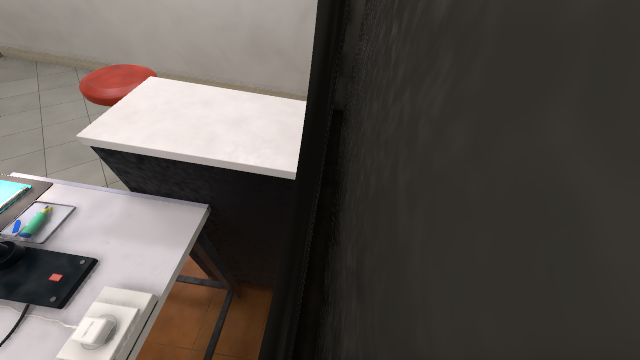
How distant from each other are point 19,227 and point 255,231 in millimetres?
512

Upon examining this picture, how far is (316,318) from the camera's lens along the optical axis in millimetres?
1130

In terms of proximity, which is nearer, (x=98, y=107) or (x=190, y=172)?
(x=190, y=172)

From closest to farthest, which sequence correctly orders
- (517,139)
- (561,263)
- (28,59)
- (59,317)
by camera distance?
(561,263) → (517,139) → (59,317) → (28,59)

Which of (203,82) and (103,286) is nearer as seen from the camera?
(103,286)

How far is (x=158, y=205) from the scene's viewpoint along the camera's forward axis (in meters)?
0.59

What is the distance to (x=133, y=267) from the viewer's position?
495 mm

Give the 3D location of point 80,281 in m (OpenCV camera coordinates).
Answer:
(-0.478, 0.203, 0.461)

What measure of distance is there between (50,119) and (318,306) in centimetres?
244.9

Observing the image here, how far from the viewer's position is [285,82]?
2.12 meters

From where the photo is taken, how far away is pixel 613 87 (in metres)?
0.08

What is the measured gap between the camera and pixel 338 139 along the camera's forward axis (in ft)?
6.51

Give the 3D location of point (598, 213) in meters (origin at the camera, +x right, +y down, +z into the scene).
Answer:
(0.098, 0.012, 0.081)

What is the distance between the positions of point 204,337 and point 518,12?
1369 mm

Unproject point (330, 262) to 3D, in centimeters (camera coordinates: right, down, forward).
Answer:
(4.7, 36.7, 102.9)

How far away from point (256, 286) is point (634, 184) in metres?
1.32

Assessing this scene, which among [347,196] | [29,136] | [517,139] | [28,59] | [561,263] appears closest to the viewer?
[561,263]

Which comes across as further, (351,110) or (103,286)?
(351,110)

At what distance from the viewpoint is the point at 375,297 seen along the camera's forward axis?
0.31m

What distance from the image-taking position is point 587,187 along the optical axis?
8.6 centimetres

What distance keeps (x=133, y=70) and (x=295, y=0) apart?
1.15m

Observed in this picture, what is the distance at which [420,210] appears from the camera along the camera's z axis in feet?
0.72

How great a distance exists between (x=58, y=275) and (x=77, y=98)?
2367 mm
